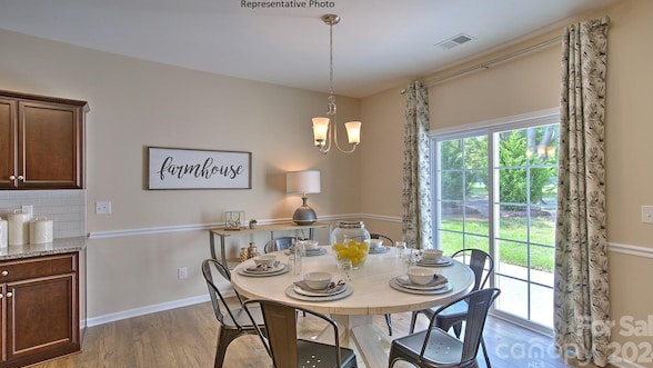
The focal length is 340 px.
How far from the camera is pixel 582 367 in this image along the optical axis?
2481 millimetres

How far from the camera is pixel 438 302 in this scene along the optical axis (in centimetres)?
174

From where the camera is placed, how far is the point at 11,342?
258 cm

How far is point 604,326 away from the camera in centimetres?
247

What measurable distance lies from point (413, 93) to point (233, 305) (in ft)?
10.6

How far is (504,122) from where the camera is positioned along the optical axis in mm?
3258

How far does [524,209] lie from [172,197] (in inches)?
143

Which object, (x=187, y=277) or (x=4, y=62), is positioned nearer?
(x=4, y=62)

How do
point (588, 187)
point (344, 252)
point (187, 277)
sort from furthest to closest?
point (187, 277), point (588, 187), point (344, 252)

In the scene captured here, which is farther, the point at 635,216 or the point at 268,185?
the point at 268,185

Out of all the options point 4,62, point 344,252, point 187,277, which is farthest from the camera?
point 187,277

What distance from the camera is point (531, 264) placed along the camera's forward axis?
10.2 ft

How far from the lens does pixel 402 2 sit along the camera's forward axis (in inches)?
97.1

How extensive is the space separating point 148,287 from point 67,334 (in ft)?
3.03

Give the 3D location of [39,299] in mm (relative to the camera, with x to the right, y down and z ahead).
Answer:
(-2214, 891, 2701)

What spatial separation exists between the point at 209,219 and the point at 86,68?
1940mm

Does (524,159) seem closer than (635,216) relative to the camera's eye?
No

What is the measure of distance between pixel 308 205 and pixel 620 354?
3.44 metres

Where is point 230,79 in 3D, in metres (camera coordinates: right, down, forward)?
(-1.17, -1.28, 4.17)

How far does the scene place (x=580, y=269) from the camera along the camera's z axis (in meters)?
2.55

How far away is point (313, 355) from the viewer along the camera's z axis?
1854 mm

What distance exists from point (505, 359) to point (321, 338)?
4.77ft

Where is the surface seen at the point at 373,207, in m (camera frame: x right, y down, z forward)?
(0.70, 0.34, 4.99)
